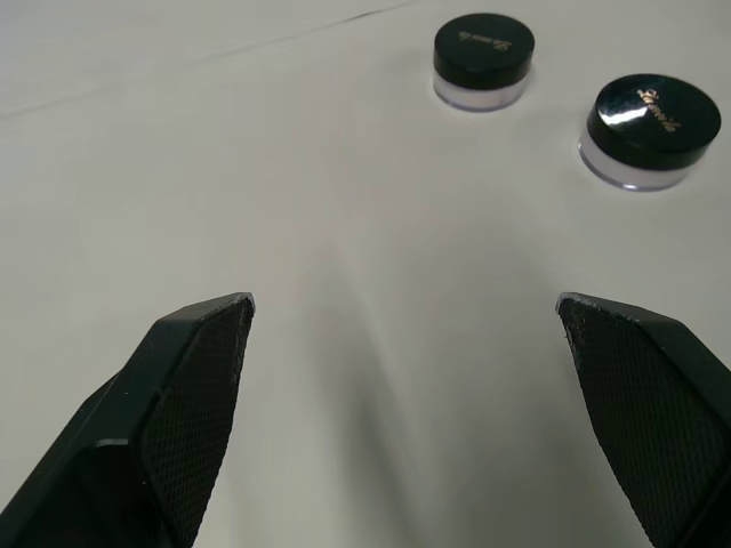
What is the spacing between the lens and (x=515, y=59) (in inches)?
8.94

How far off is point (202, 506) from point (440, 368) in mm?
112

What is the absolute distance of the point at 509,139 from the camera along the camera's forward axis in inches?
9.13

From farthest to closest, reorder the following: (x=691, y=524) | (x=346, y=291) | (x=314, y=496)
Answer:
(x=346, y=291) > (x=314, y=496) > (x=691, y=524)

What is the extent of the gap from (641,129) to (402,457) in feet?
0.558

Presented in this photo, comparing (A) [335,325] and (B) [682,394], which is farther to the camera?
(A) [335,325]

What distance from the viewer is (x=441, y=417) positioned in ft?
0.523

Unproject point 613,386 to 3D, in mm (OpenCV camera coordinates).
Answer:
(44, 21, 80)

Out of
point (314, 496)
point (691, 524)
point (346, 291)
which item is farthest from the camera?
point (346, 291)

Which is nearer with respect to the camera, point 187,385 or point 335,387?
point 187,385

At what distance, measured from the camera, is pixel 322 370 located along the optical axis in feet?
0.576

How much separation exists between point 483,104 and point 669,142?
0.091 metres

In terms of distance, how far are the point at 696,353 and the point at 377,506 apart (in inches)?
4.48

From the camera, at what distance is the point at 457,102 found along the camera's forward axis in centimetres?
24.3

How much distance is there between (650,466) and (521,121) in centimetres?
20.5

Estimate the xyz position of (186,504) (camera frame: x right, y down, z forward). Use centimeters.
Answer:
(-2.6, 3.4, 6.6)

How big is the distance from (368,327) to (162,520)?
127mm

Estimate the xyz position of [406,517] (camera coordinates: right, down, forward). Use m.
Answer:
(0.013, 0.080, 0.145)

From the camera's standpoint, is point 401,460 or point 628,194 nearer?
point 401,460

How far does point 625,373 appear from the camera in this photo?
7.6 centimetres

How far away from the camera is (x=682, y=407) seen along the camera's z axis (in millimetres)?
63

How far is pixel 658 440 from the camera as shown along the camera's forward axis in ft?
0.222

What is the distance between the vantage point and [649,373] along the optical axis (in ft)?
0.229
